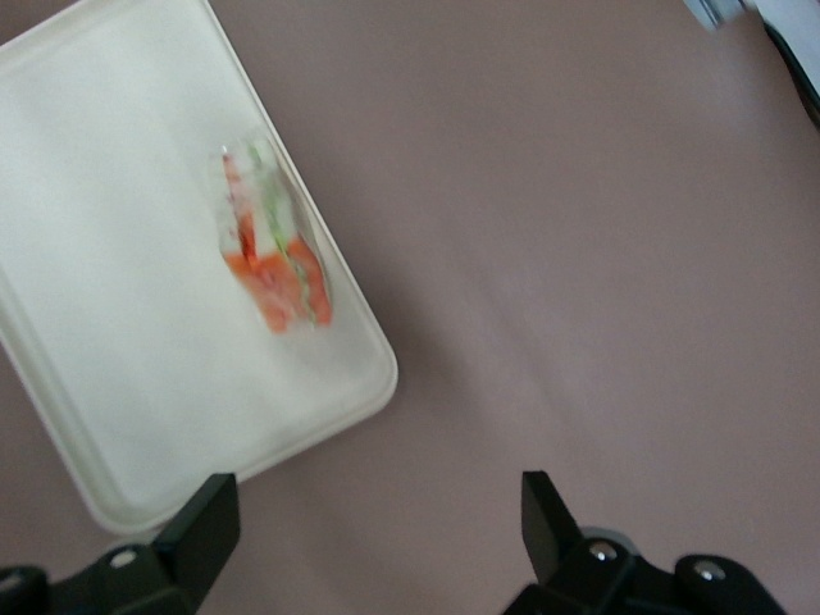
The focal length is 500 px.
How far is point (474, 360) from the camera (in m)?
0.38
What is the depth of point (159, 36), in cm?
38.1
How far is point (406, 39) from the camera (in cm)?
37.4
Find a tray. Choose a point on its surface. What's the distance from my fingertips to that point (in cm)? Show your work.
Where the fingertips would meet: at (384, 478), depth ≈ 15.5 cm
Tray: at (160, 383), depth ≈ 38.5 cm
Ahead = object depth − fingertip depth = 38.5 − 15.5 = 23.0 cm
Right of the fingertips ≈ -19.0 cm
Down from the fingertips ≈ 0.6 cm
Distance = √(ahead² + right² + down²) = √(23.0² + (-19.0)² + 0.6²) = 29.8 cm
